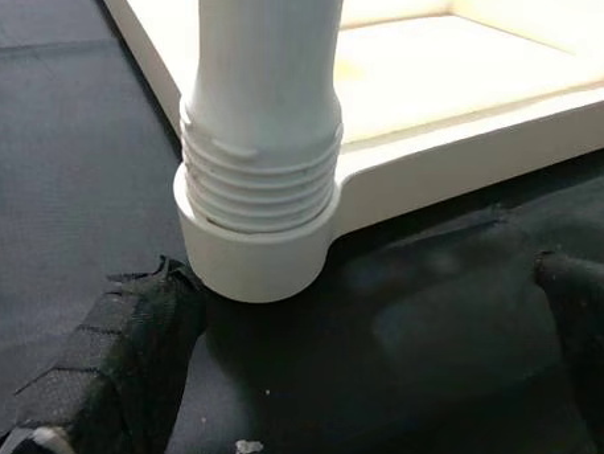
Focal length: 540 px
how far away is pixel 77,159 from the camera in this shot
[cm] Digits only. 26
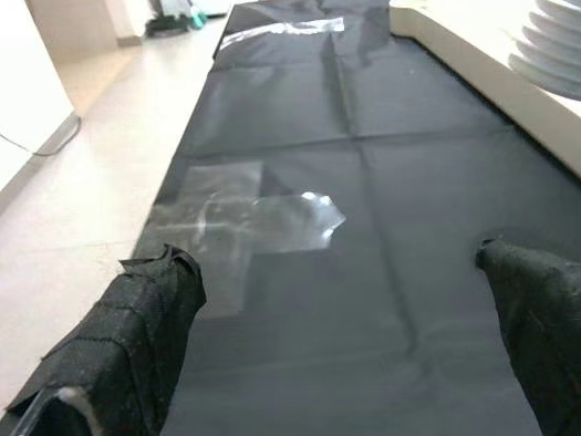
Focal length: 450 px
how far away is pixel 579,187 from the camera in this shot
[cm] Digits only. 28
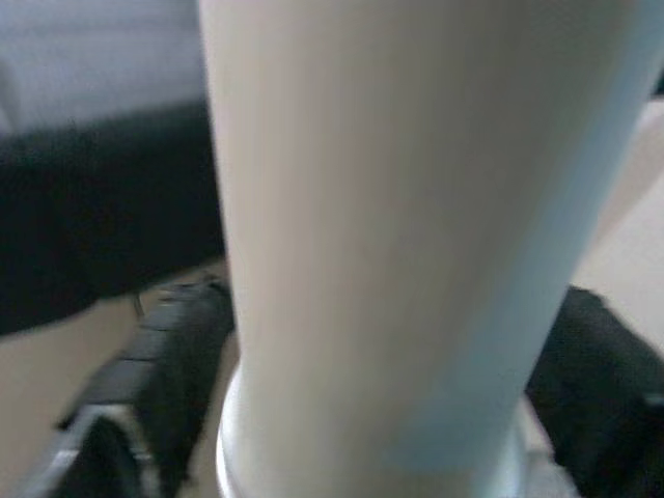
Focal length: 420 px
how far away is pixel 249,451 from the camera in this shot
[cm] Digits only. 7
